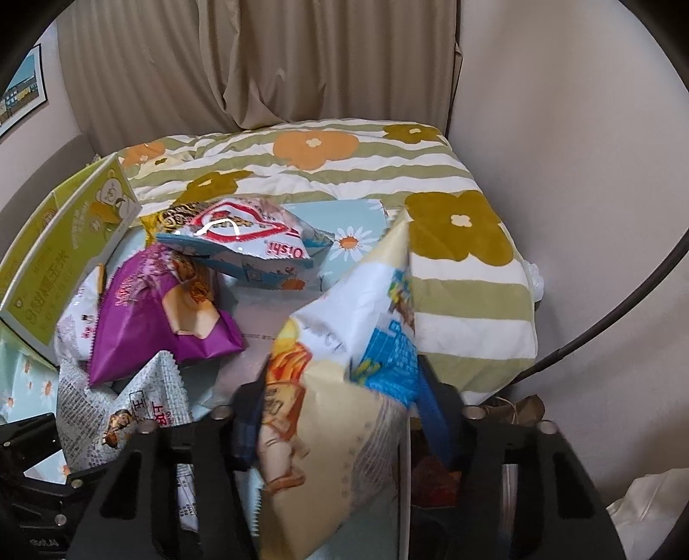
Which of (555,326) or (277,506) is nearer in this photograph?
(277,506)

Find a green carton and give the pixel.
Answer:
(56, 245)

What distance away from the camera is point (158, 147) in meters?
0.912

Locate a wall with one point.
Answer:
(581,172)

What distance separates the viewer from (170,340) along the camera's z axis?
0.135 m

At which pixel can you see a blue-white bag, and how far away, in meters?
(241, 245), 0.157 meters

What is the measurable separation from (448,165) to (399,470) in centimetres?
75.9

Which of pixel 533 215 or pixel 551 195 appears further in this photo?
pixel 533 215

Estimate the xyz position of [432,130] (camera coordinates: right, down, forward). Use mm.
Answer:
(345, -630, 846)

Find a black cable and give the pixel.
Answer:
[619,312]

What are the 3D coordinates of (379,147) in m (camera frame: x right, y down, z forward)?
(0.111, -0.457, 0.735)

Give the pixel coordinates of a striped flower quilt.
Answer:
(345, 172)

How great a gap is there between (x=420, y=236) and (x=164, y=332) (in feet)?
1.576

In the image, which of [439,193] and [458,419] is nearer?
[458,419]

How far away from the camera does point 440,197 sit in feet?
1.875

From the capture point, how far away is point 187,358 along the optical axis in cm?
13.5

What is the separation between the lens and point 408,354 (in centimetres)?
10.2

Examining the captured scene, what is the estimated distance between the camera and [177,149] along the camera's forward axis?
921mm

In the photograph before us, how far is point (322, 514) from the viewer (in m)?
0.061

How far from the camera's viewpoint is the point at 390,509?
10.5 centimetres

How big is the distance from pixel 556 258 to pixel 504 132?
0.450 metres

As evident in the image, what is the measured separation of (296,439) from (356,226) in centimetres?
23.4
